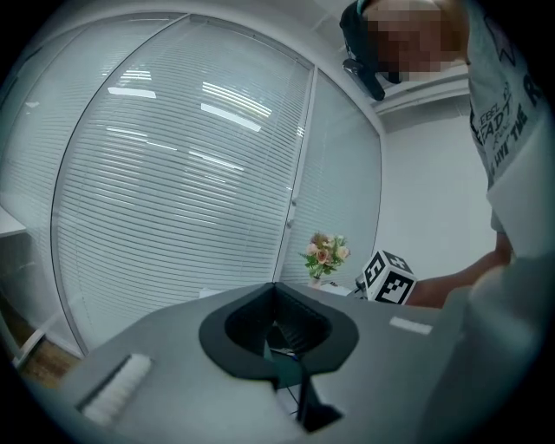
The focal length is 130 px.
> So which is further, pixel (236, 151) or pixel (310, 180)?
That's pixel (310, 180).
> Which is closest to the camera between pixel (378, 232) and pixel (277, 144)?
I'd say pixel (277, 144).
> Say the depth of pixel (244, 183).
Close to 20.5 inches.
